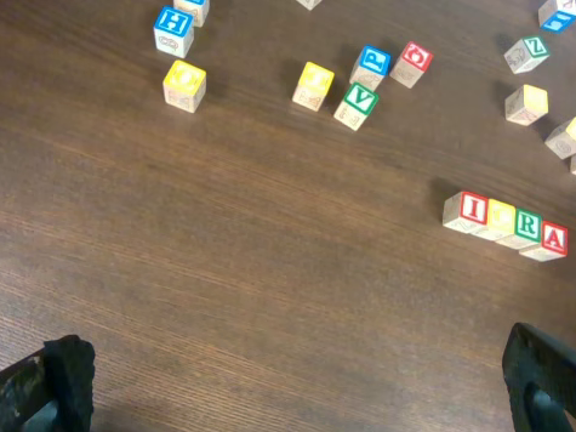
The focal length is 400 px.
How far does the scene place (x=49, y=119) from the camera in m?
0.35

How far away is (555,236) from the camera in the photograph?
0.39 meters

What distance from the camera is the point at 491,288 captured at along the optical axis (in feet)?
1.29

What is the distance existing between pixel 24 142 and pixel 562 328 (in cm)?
54.2

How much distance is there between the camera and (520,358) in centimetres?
8.7

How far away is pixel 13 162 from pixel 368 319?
0.34 meters

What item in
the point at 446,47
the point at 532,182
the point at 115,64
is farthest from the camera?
the point at 446,47

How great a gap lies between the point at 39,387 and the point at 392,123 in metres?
0.41

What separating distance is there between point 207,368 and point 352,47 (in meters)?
0.37

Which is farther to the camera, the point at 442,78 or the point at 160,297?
the point at 442,78

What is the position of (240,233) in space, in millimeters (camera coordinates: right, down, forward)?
(-43, 16, 358)

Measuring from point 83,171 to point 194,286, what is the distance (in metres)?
0.14

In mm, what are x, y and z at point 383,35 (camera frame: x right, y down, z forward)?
(114, -213, 465)

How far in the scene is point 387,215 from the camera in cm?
39.4

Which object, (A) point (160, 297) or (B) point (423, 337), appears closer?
(A) point (160, 297)

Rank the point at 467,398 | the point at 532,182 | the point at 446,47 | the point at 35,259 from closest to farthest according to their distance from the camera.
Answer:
the point at 35,259 < the point at 467,398 < the point at 532,182 < the point at 446,47

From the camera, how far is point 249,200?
369 millimetres

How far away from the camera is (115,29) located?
393mm

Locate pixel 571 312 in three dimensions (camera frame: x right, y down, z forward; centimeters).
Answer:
(29.5, 10.0, 40.5)

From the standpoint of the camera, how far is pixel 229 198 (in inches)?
14.38

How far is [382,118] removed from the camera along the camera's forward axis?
1.405ft

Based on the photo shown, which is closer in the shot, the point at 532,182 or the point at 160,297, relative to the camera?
the point at 160,297

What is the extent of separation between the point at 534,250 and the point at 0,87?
0.53m
